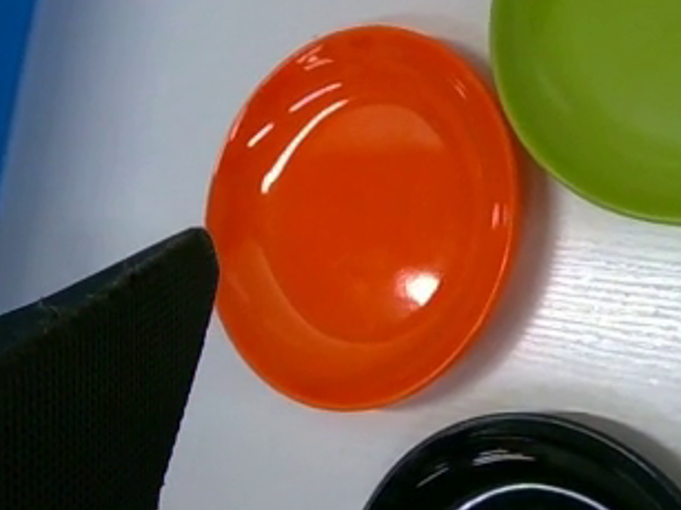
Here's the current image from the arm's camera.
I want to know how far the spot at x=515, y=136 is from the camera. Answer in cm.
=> 30.8 cm.
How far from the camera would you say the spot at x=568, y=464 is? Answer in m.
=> 0.285 m.
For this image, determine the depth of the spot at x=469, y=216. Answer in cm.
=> 32.4 cm.
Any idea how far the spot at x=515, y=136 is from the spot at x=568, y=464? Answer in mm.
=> 114 mm.
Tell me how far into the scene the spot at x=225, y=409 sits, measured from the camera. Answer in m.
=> 0.398 m.
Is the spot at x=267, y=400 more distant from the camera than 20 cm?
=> Yes.
